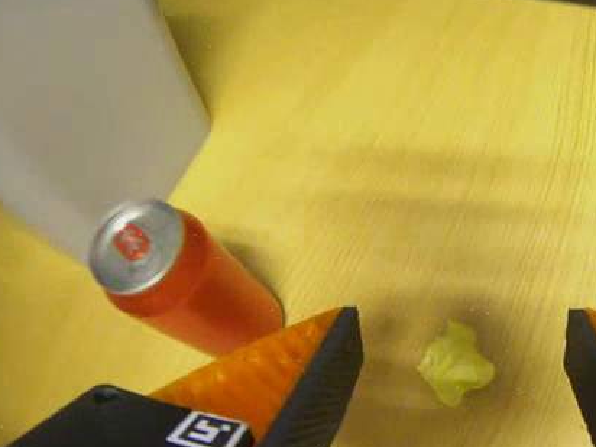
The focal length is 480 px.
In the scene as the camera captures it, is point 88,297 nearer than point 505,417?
No

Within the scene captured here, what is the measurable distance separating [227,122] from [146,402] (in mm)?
380

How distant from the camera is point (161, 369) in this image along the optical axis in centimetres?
33.2

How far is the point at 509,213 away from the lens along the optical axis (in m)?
0.315

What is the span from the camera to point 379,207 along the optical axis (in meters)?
0.350

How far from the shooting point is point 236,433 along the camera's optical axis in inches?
3.51

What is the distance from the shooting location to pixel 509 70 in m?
0.381

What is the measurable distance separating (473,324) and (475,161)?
151 mm

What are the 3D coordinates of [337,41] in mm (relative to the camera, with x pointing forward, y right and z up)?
(467, 36, 223)

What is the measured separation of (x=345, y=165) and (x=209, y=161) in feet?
0.421

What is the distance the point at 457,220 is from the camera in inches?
12.83

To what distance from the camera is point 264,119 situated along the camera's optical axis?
0.433 metres

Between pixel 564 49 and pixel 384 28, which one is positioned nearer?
pixel 564 49

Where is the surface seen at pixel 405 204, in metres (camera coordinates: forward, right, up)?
(0.345, 0.082, 0.016)

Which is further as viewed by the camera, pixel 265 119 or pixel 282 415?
pixel 265 119

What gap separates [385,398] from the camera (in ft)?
0.898

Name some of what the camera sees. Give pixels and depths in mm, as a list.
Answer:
- pop can (177, 281): 213 mm

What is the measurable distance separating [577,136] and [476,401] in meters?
0.256
